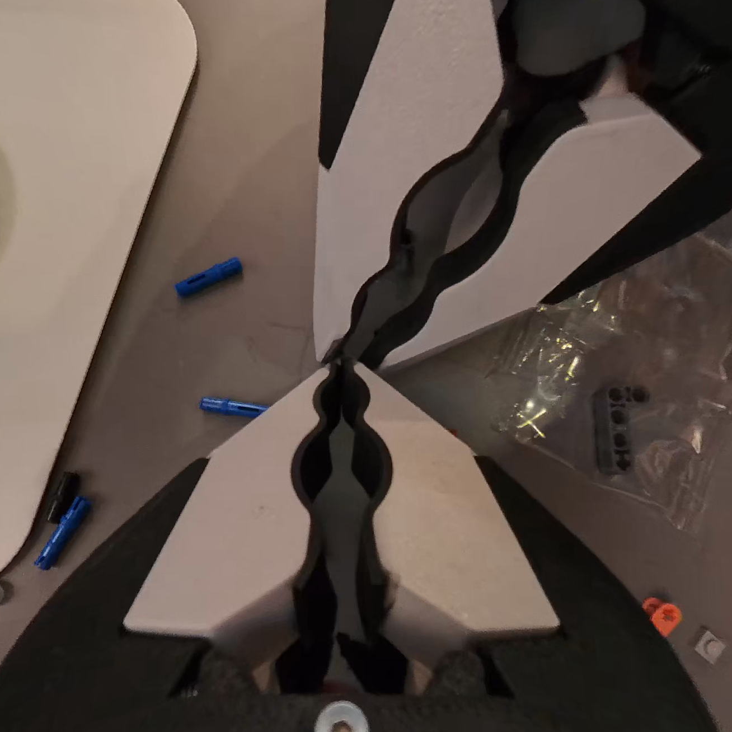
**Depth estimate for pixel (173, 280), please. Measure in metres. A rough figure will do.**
The camera is 0.16 metres from pixel (173, 280).

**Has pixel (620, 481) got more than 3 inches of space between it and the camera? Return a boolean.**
true

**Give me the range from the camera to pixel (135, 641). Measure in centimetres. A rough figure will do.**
Estimated at 6 centimetres.

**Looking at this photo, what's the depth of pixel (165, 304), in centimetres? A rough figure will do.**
Approximately 16 centimetres.

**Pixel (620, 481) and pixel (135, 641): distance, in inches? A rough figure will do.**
6 inches or so.

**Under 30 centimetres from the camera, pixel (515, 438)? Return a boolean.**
true

